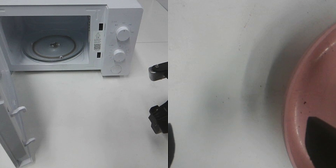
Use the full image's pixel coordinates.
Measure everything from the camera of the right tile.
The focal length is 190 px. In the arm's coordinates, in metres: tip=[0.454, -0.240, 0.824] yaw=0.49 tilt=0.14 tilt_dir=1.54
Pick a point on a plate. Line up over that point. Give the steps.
Plate: pixel (321, 95)
Going straight down, the gripper lands at: (229, 96)
Offset right in the picture ≈ 0.093 m
Offset up in the picture ≈ 0.002 m
Picture right, in the arm's axes = (cos(yaw), sin(yaw)) = (cos(0.49), sin(0.49)) = (0.882, 0.471)
Picture up, in the arm's axes = (-sin(yaw), cos(yaw)) = (-0.471, 0.882)
Move = offset right × picture right + offset up × picture up = 0.093 × (0.882, 0.471) + 0.002 × (-0.471, 0.882) = (0.081, 0.046) m
Target = tip + move = (0.454, -0.240) + (0.081, 0.046) = (0.535, -0.194) m
Distance to move = √(0.081² + 0.046²) = 0.093 m
Already lined up (within 0.02 m)? 0.093 ≥ 0.02, so no
